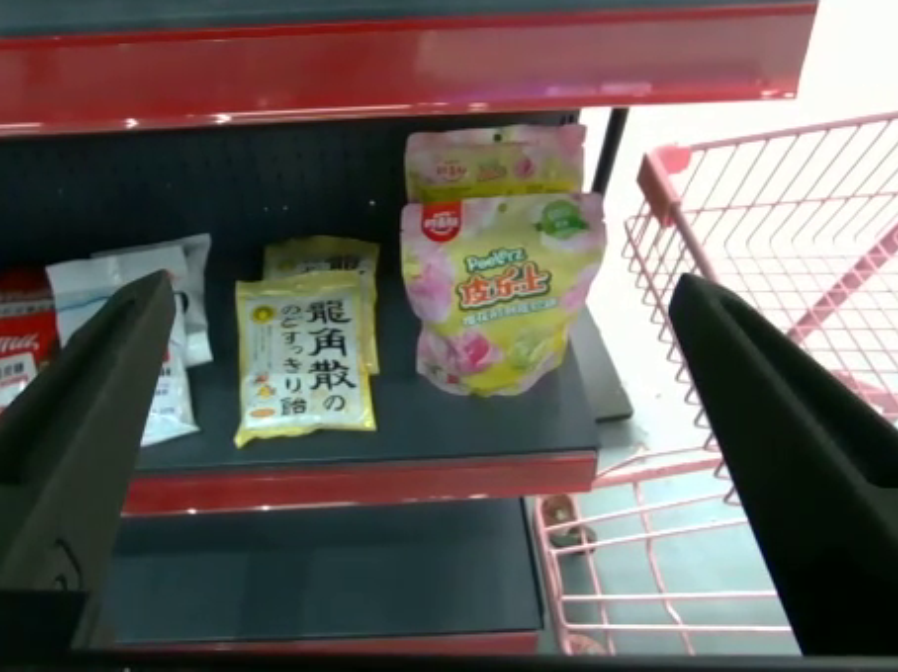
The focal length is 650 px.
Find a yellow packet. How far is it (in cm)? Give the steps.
Location: (299, 315)
Edges: (239, 363), (361, 350)
Size in the image = √((361 - 239)² + (363 - 350)²) = 123 px
Actual size ≈ 12.3 cm
Depth = focal length × actual size / size in the image = 650 × 12.3 / 123 = 65.0 cm
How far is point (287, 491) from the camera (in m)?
0.61
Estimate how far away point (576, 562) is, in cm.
107.1
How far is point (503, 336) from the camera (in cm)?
59.6
